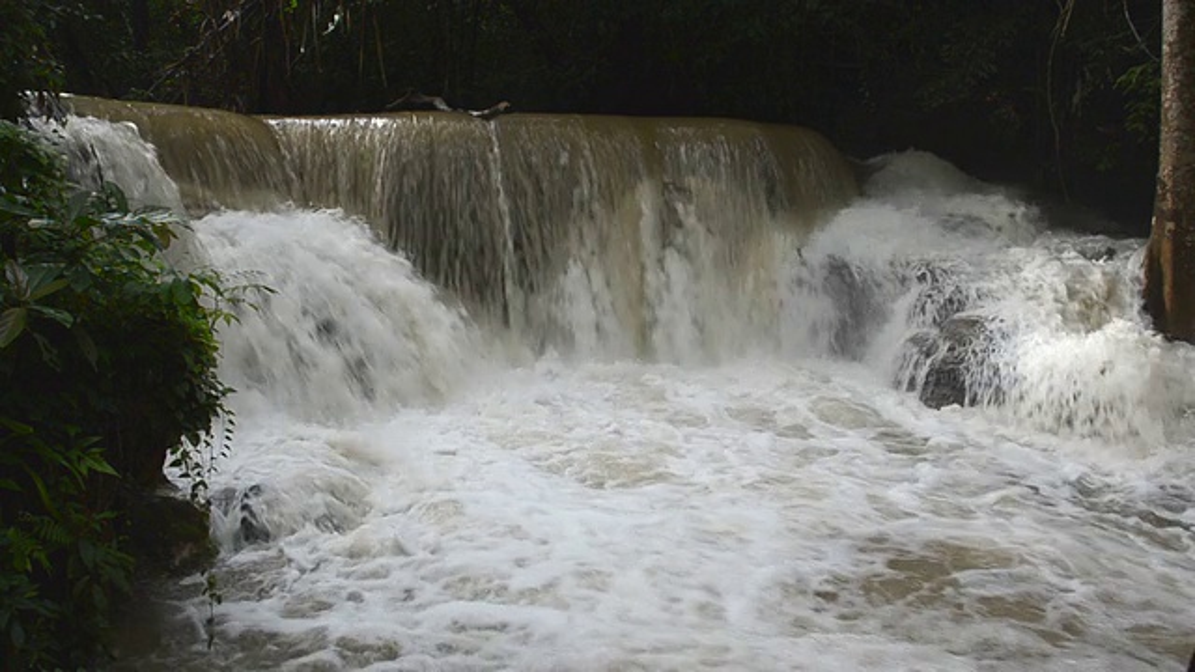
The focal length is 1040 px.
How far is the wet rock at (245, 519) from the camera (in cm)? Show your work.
Edge pixels: (231, 486), (241, 547)
True span: about 24.3 cm
Span in pixels = sqrt((241 - 231)^2 + (547 - 486)^2) = 62 px
Depth = focal length * true span / span in pixels = 1040 * 24.3 / 62 = 407.6 cm
